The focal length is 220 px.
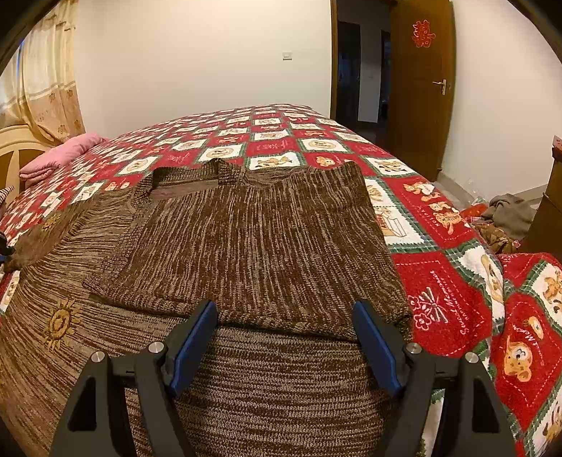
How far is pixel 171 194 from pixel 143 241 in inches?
4.12

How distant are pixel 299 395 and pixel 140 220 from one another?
221mm

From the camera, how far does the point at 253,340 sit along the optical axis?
4.12 inches

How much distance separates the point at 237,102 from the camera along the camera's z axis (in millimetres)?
1838

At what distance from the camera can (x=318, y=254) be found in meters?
0.145

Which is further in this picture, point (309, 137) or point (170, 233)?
point (309, 137)

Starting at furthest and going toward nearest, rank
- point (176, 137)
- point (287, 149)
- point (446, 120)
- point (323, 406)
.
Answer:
point (446, 120), point (176, 137), point (287, 149), point (323, 406)

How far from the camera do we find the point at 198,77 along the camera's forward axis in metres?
1.606

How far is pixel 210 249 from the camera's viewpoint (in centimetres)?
15.7

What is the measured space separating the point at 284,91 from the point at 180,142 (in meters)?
1.772

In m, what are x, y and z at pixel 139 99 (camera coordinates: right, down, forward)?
(-1.362, -1.273, 1.544)

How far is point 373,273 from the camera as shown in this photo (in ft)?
0.416

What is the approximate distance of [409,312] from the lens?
0.096m

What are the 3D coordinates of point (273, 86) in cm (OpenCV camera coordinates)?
(-7.9, -136.6, 180.6)

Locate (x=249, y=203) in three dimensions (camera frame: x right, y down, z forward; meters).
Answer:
(-0.029, -0.023, 0.199)

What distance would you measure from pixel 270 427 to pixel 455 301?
142mm

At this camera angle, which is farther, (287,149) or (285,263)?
(287,149)

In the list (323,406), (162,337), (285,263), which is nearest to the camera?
(323,406)

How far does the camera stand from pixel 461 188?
1424 millimetres

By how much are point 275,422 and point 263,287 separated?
0.077 metres

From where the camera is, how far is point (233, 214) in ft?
0.619

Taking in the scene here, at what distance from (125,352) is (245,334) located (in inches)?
3.13

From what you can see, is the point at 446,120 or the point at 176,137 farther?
the point at 446,120
